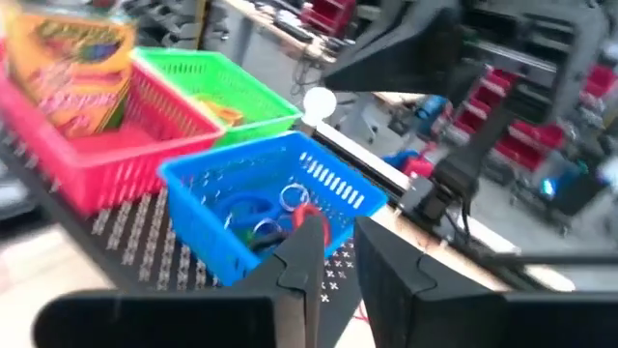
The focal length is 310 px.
To line the gripper up with the green basket at pixel (x=200, y=72), it should move 0.149m to the left and 0.045m up.
I need to move sideways to line up with the red basket at pixel (x=101, y=165), and the move is 0.133m to the left.
Seen from the camera, the blue basket at pixel (x=263, y=164) lies at a depth of 0.285m.
